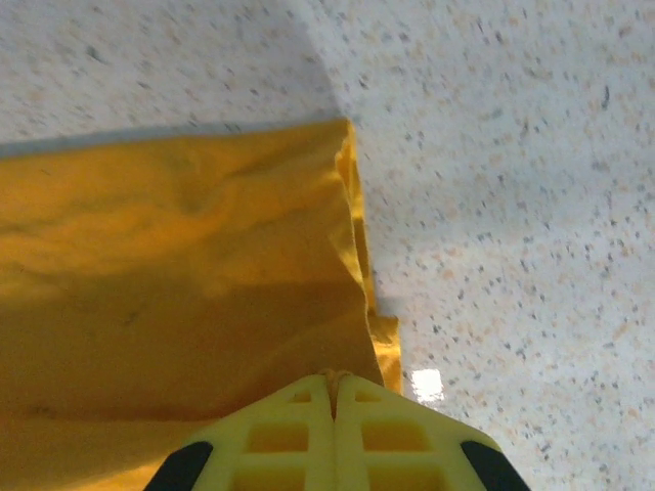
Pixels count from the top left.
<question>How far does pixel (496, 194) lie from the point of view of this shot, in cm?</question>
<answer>15.4cm</answer>
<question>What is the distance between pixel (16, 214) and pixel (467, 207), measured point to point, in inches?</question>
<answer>6.7in</answer>
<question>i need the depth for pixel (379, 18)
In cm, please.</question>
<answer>14.4cm</answer>
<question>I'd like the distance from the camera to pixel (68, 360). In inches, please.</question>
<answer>6.0in</answer>
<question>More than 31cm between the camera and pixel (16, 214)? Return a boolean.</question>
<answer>false</answer>
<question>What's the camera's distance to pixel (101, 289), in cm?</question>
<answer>15.3cm</answer>
